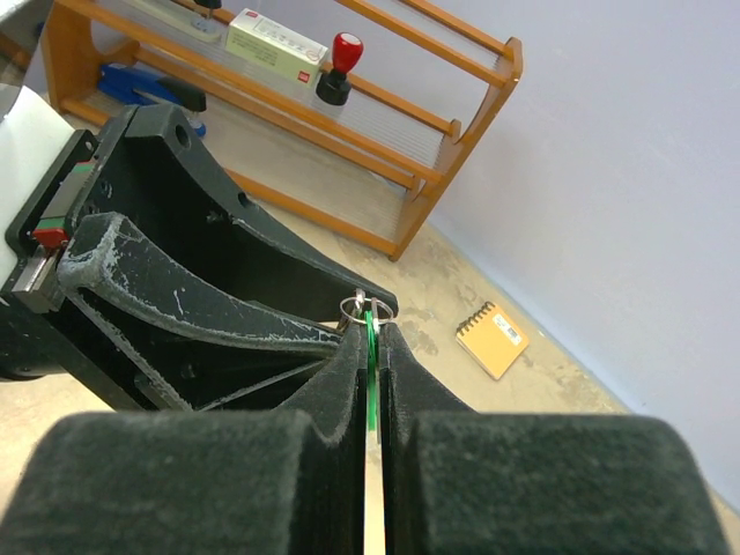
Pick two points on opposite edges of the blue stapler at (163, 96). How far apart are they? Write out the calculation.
True size ≈ 14.7 cm
Opposite edges: (101, 69), (200, 113)
Size in the image = √((200 − 101)² + (113 − 69)²) = 108 px
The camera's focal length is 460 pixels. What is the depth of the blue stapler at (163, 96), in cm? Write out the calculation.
Depth = focal length × true size / size in the image = 460 × 14.7 / 108 = 62.6 cm
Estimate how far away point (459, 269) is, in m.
0.715
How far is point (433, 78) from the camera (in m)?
0.674
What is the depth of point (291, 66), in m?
0.546
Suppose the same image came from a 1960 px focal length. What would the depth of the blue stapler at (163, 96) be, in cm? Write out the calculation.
Depth = focal length × true size / size in the image = 1960 × 14.7 / 108 = 266.8 cm
